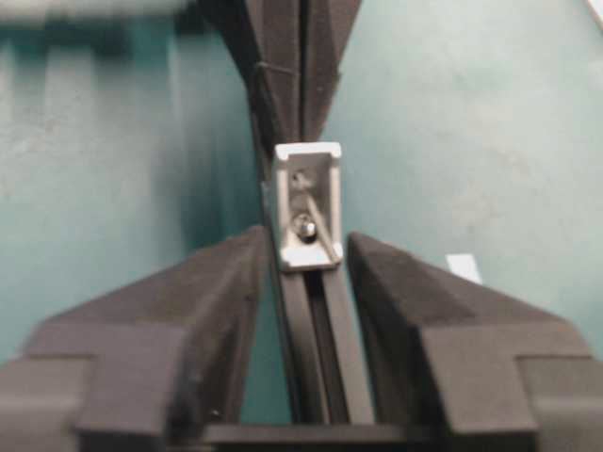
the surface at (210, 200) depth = 0.236 meters
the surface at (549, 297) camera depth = 0.230 meters
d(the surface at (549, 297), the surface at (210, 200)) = 0.137 meters
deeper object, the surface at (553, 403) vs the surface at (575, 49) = The surface at (575, 49)
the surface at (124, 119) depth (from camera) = 0.255 meters
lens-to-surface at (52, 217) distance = 0.223 meters
